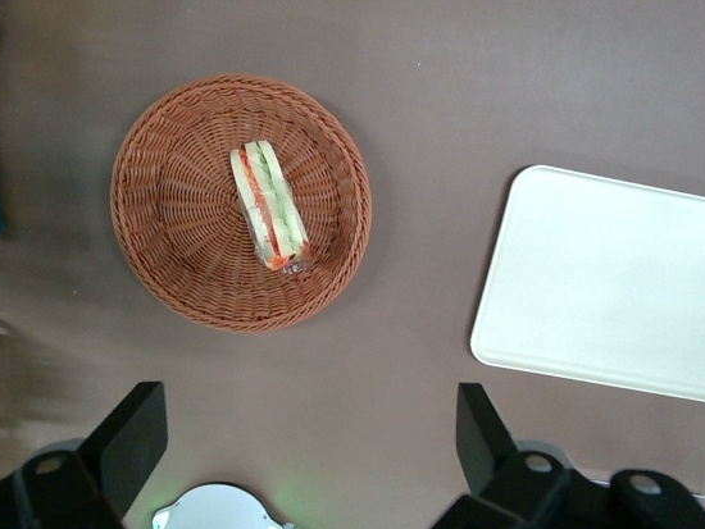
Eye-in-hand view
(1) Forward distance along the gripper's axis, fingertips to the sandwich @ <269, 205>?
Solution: Approx. 36 cm.
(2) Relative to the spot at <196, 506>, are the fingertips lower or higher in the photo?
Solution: Higher.
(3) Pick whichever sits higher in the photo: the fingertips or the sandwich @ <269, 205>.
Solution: The sandwich @ <269, 205>.
